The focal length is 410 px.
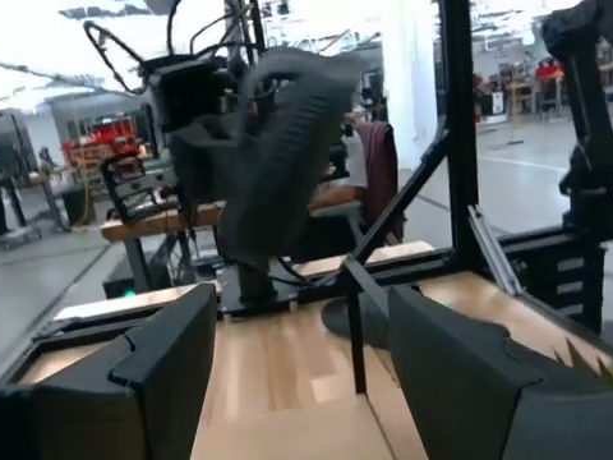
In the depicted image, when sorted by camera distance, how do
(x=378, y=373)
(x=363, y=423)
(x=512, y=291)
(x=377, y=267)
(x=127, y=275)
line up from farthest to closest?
(x=127, y=275), (x=377, y=267), (x=512, y=291), (x=378, y=373), (x=363, y=423)

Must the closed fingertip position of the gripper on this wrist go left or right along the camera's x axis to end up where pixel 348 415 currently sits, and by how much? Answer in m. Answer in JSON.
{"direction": "right", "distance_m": 0.035}

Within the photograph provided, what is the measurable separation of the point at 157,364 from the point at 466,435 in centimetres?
5.3

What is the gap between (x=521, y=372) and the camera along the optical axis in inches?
2.53

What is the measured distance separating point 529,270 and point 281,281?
17.60 inches

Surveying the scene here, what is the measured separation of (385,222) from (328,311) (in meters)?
0.176

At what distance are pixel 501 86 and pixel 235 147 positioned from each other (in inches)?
211.08

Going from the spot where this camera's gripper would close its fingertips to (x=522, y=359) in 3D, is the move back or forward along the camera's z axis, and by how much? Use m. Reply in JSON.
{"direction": "back", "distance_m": 0.041}

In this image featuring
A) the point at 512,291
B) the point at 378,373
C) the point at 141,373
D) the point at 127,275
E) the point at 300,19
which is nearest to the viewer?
the point at 141,373

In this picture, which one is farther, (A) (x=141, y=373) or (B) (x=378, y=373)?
(B) (x=378, y=373)

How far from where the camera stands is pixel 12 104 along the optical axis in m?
4.292

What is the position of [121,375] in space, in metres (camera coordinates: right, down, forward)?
(-0.028, 0.022, 0.059)

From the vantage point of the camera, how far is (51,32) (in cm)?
415.3

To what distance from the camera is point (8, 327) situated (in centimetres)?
289.9

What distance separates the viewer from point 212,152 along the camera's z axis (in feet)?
1.056

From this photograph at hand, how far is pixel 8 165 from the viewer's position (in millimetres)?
4436

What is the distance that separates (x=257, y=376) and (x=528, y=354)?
0.488 metres

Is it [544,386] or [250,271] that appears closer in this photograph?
[544,386]

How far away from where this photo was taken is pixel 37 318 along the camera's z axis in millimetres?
2984

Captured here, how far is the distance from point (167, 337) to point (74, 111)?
5358 millimetres

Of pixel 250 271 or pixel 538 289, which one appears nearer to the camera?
pixel 250 271

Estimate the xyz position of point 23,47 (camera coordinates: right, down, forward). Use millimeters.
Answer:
(-2983, -1923, 4098)

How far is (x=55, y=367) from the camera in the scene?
0.589 meters

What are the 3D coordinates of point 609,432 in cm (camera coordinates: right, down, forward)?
(3.2, 2.2, 4.6)

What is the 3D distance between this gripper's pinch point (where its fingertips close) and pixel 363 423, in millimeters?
290

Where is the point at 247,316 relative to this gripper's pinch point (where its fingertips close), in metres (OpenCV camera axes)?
(-0.100, 0.122, 0.566)

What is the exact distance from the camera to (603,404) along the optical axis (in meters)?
0.047
